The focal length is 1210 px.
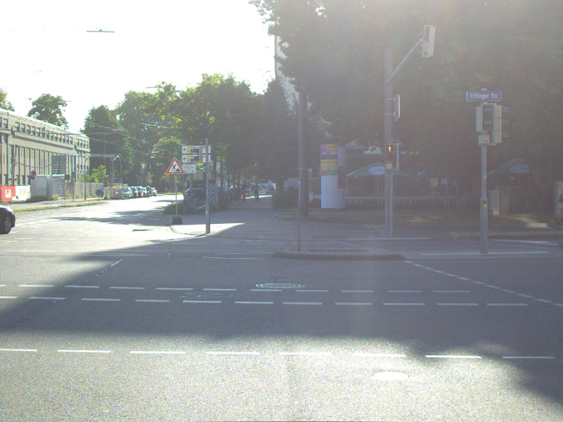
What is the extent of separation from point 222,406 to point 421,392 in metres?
1.74

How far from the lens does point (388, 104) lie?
46095 millimetres

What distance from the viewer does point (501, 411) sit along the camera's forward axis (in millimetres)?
8776

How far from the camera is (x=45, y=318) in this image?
14.3 metres

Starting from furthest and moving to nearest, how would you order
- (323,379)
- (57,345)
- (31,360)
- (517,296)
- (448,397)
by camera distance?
(517,296) → (57,345) → (31,360) → (323,379) → (448,397)

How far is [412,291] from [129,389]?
948 cm

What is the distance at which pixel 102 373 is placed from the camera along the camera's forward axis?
1016cm

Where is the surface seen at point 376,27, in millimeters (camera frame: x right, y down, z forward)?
(3555, -6819, 45121)

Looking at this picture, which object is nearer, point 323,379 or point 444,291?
point 323,379

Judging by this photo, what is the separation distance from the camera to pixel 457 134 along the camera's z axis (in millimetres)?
47527

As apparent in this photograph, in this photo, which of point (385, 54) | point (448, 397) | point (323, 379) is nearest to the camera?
point (448, 397)

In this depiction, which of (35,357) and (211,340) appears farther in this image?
(211,340)

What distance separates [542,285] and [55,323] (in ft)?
28.5

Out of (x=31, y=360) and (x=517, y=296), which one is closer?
(x=31, y=360)

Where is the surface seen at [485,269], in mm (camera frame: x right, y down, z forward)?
(3723, 1063, 22041)

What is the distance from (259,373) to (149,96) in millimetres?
69640

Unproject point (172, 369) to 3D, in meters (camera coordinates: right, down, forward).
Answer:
(-0.95, 1.37, 10.48)

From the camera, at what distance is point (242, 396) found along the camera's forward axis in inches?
359

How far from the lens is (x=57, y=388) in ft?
30.8

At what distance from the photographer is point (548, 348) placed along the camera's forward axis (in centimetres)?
1231

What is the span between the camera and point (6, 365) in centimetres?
1050

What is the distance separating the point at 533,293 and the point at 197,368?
875 centimetres

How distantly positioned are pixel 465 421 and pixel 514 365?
9.32 feet
